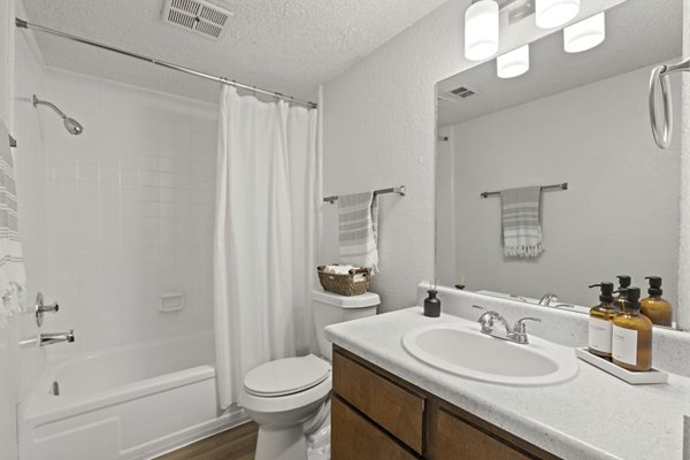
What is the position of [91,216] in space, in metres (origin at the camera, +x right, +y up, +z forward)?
(-1.74, 0.09, 2.12)

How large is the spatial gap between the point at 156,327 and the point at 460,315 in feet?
7.25

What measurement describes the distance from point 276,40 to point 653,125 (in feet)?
5.49

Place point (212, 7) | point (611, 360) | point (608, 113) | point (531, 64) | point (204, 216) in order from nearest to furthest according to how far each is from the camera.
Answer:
point (611, 360) → point (608, 113) → point (531, 64) → point (212, 7) → point (204, 216)

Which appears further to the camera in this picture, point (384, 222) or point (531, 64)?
point (384, 222)

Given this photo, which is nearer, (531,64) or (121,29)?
(531,64)

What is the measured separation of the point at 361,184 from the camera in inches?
75.3

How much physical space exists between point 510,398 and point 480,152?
0.99 meters

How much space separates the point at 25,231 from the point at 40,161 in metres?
0.63

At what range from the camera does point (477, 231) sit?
134cm

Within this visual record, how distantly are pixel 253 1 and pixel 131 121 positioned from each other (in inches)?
56.5

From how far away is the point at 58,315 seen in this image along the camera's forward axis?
2.00 m

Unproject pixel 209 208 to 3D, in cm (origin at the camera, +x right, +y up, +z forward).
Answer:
(-114, 18, 261)

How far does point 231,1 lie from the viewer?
55.7 inches

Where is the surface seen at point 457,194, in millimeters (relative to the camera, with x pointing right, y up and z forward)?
(511, 160, 1410)

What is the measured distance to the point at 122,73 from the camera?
2.05 meters

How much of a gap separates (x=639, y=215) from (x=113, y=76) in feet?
9.48

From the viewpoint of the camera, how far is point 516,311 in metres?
1.13

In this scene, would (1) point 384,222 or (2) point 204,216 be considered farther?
(2) point 204,216

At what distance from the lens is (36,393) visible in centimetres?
152

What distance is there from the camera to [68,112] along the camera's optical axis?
2041 mm

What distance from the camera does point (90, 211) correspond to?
83.4 inches

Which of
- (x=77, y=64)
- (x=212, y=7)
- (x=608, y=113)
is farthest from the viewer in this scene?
(x=77, y=64)
